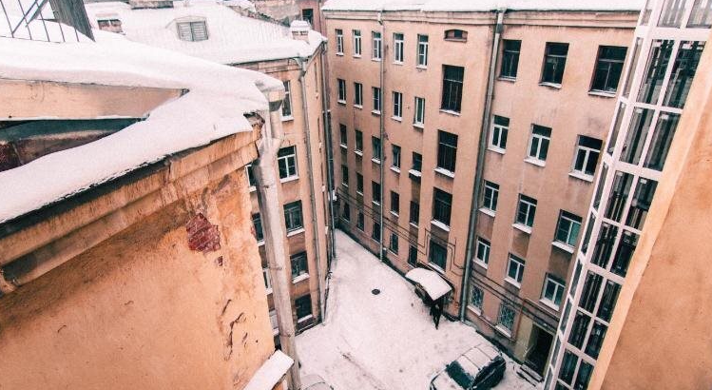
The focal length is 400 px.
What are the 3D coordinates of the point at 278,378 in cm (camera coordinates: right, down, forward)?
(-84, 195, 418)

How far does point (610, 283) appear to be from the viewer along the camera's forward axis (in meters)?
9.65

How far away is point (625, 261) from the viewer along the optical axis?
9.35 m

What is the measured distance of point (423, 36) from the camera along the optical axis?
57.0 ft

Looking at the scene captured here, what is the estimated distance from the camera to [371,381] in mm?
16731

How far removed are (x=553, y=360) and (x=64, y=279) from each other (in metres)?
13.1

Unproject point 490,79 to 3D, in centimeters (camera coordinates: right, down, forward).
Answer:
(496, -425, 1479)

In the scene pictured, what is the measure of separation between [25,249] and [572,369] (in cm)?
1286

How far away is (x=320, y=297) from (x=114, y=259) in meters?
17.4

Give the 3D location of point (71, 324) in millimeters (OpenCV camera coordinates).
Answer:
(-1756, 802, 2380)

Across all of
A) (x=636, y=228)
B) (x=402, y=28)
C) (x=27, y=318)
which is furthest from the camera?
(x=402, y=28)

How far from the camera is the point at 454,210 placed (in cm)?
1798

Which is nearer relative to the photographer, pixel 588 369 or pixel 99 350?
pixel 99 350

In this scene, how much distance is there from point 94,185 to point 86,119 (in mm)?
663

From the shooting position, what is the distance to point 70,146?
2.51 m

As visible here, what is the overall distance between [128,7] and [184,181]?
19.6m

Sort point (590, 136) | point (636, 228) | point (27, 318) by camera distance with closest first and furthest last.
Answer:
point (27, 318) < point (636, 228) < point (590, 136)

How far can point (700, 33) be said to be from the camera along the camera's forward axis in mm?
7164

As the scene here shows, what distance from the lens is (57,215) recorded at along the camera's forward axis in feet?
6.75

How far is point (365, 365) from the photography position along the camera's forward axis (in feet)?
57.4

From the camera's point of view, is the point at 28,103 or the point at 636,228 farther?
the point at 636,228

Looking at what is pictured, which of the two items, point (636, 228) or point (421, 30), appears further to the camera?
point (421, 30)

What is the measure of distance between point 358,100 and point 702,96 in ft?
62.8
